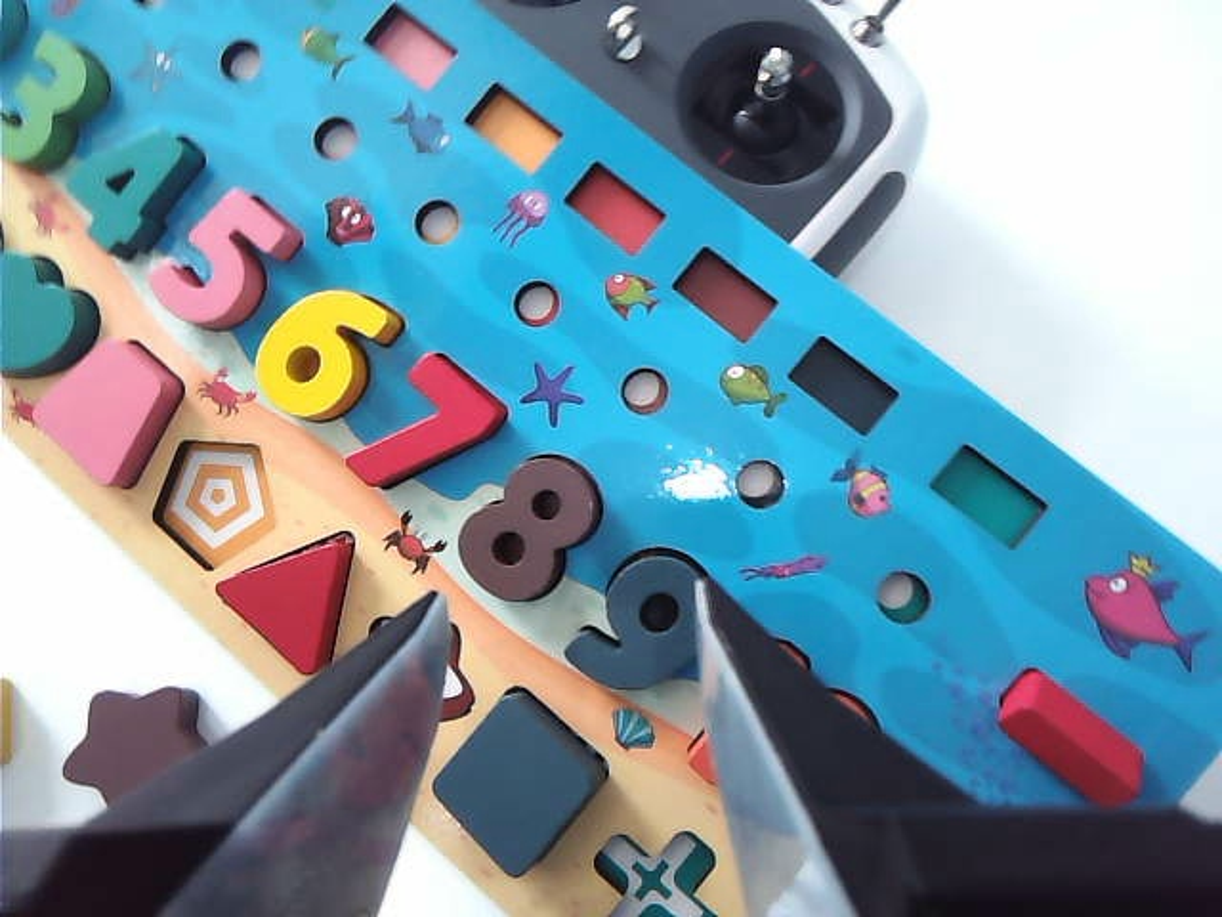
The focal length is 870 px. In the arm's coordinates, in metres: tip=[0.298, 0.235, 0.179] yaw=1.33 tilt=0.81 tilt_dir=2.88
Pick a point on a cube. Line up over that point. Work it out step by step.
Cube: at (520, 780)
Spot straight below the gripper: (558, 685)
Gap right in the picture: about -0.008 m
Gap up in the picture: about -0.023 m
Picture right, in the arm's axes = (cos(yaw), sin(yaw)) = (cos(1.33), sin(1.33)) = (0.238, 0.971)
Picture up, in the arm's axes = (-sin(yaw), cos(yaw)) = (-0.971, 0.238)
Move = gap right * picture right + gap up * picture up = -0.008 * (0.238, 0.971) + (-0.023) * (-0.971, 0.238) = (0.020, -0.013) m
Goal = tip + move = (0.298, 0.235) + (0.020, -0.013) = (0.318, 0.222) m
Length of the move = sqrt(0.020^2 + (-0.013)^2) = 0.024 m
Lined up already (within 0.02 m)? 0.024 >= 0.02, so no
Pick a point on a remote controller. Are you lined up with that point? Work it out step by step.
Remote controller: at (764, 106)
Spot straight below the gripper: (558, 685)
Gap right in the picture: about 0.046 m
Gap up in the picture: about 0.166 m
Picture right, in the arm's axes = (cos(yaw), sin(yaw)) = (cos(1.33), sin(1.33)) = (0.238, 0.971)
Picture up, in the arm's axes = (-sin(yaw), cos(yaw)) = (-0.971, 0.238)
Move = gap right * picture right + gap up * picture up = 0.046 * (0.238, 0.971) + 0.166 * (-0.971, 0.238) = (-0.150, 0.084) m
Goal = tip + move = (0.298, 0.235) + (-0.150, 0.084) = (0.148, 0.319) m
Length of the move = sqrt((-0.150)^2 + 0.084^2) = 0.172 m
Lined up (within 0.02 m)? 0.172 >= 0.02, so no
